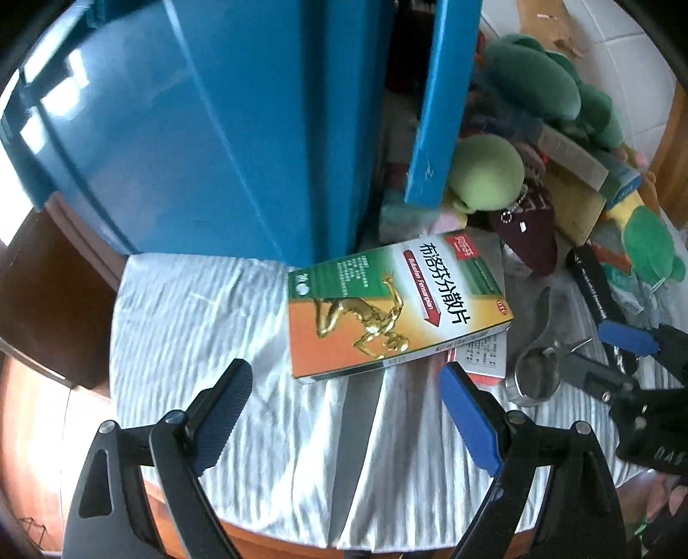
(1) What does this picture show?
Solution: It shows a gripper's view of a cluttered tabletop with a medicine box, a large blue container and a heap of toys and small items.
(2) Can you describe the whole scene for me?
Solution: A gripper with dark jaws and blue pads reaches over a surface covered with a wrinkled, silvery sheet. A printed box lies near the middle in front of a big blue plastic container. On the right there is a cluttered pile of plush toys, small boxes and other odds and ends.
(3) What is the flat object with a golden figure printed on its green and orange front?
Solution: It is a medicine box with Chinese writing on it.
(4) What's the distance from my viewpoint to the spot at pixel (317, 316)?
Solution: 16.8 cm
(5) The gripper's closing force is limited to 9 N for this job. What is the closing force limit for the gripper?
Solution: 9 N
